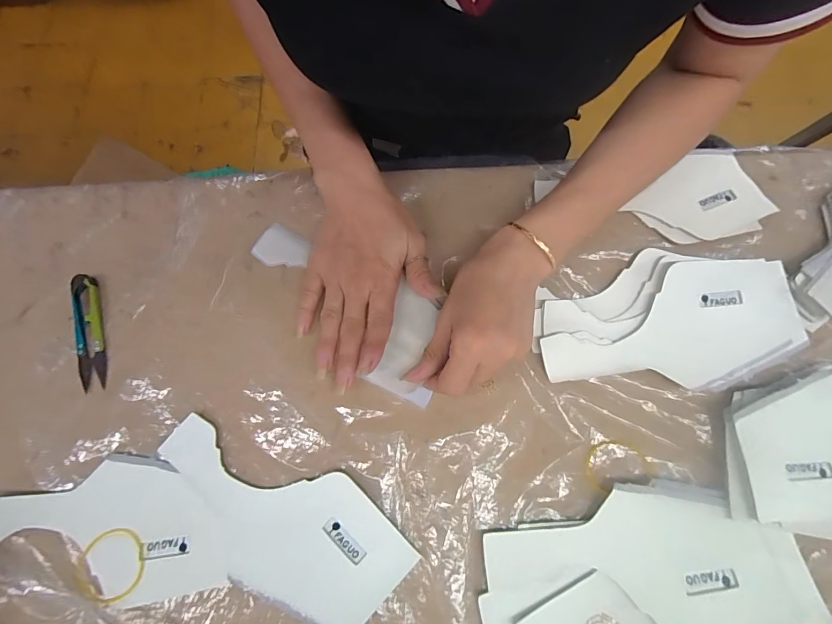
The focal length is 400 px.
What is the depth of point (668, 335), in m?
0.311
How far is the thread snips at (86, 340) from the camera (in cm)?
32.7
